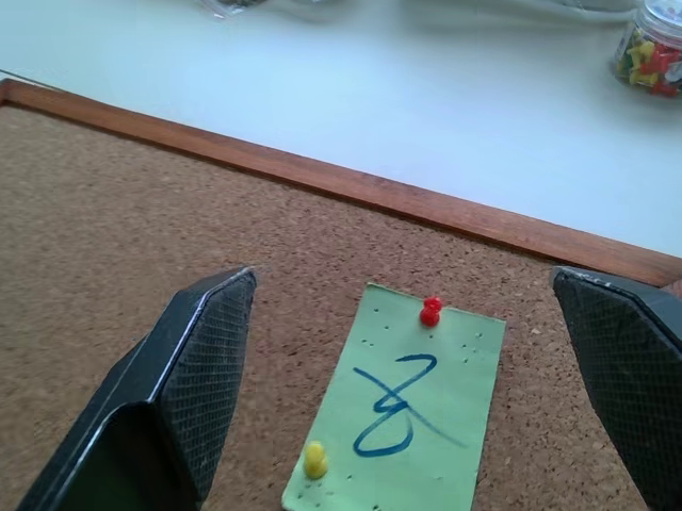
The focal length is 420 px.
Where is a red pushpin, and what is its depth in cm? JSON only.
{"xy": [429, 311], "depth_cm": 15.5}
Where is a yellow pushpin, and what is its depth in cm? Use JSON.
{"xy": [315, 459], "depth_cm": 12.6}
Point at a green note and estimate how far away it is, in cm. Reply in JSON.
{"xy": [409, 415], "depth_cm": 13.6}
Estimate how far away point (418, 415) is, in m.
0.136
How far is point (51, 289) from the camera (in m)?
0.171
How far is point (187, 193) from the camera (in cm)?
20.0
